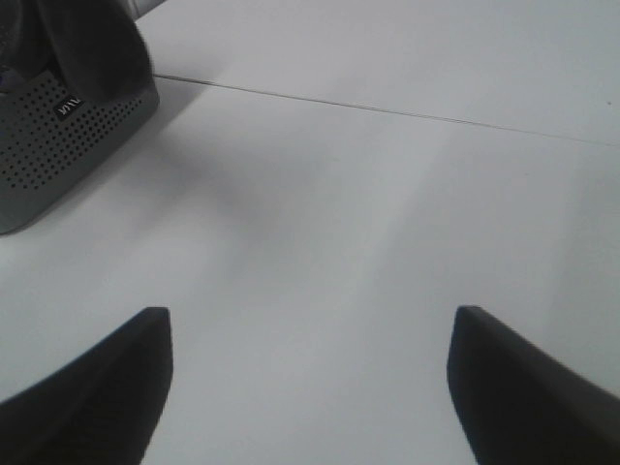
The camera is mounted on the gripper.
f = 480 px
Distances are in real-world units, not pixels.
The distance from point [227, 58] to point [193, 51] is six centimetres.
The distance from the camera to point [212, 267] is forty-two centimetres.
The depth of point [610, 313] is thirty-six centimetres.
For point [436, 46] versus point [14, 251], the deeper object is point [436, 46].
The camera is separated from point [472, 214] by forty-three centimetres.
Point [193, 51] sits sixty-nine centimetres from the camera.
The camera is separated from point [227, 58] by sixty-six centimetres.
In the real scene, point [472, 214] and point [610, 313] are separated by thirteen centimetres, point to point.
